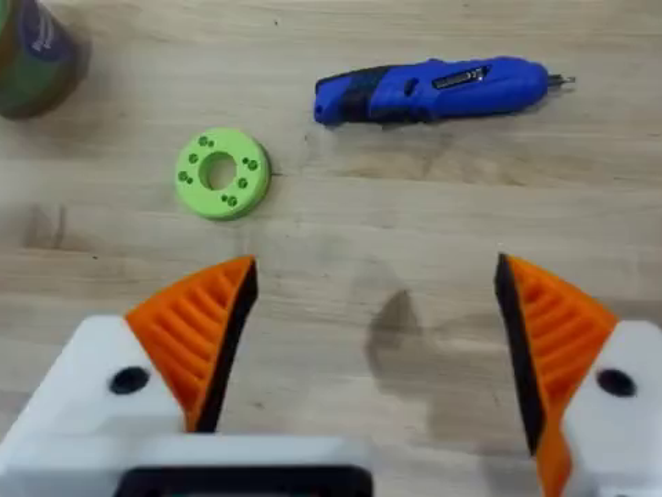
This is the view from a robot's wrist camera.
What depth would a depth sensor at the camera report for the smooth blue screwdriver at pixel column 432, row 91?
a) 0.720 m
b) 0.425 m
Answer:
b) 0.425 m
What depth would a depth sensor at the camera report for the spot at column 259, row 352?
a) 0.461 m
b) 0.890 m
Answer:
a) 0.461 m
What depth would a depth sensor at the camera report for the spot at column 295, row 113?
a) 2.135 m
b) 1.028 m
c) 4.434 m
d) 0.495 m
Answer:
d) 0.495 m
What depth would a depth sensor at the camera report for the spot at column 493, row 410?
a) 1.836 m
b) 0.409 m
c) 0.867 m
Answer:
b) 0.409 m
